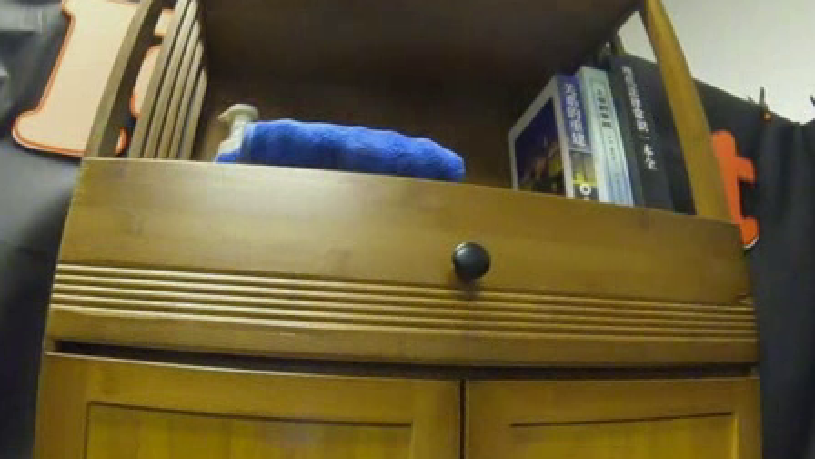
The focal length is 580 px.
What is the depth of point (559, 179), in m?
0.607
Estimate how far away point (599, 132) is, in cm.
58.1
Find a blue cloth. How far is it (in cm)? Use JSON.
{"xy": [297, 144], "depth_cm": 40.3}
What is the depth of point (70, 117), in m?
0.690
